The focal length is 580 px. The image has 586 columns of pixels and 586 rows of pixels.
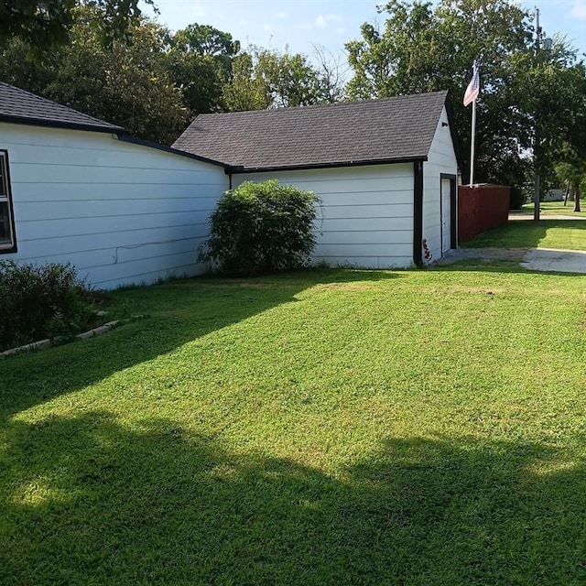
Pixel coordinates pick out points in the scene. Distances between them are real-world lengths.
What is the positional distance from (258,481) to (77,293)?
5.07 m

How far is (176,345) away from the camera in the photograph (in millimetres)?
6215

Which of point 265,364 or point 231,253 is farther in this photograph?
point 231,253

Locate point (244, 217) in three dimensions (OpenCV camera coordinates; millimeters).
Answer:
(-961, -1511, 11594)

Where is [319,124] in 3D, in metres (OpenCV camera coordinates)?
(0.68, -4.43, 15.20)

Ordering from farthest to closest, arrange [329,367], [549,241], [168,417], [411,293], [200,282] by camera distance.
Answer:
[549,241] → [200,282] → [411,293] → [329,367] → [168,417]

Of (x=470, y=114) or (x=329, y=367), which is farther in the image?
(x=470, y=114)

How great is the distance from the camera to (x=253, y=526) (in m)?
2.93

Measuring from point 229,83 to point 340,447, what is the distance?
105 feet

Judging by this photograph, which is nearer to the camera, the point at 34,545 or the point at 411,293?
the point at 34,545

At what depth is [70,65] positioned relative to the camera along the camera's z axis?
2345cm

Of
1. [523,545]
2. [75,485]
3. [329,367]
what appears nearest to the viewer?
[523,545]

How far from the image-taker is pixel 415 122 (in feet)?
44.8

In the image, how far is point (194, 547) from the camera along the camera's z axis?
9.10 feet

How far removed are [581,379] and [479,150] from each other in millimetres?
28158

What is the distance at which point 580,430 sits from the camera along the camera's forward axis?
3891 millimetres

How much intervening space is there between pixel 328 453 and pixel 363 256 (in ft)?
32.7

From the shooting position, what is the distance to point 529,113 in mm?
29125

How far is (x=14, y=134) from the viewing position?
331 inches

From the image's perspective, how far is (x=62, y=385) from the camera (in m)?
5.04

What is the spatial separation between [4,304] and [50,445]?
3172mm

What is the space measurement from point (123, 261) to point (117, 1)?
7.25m

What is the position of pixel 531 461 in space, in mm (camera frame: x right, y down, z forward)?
(1442, 1016, 3504)
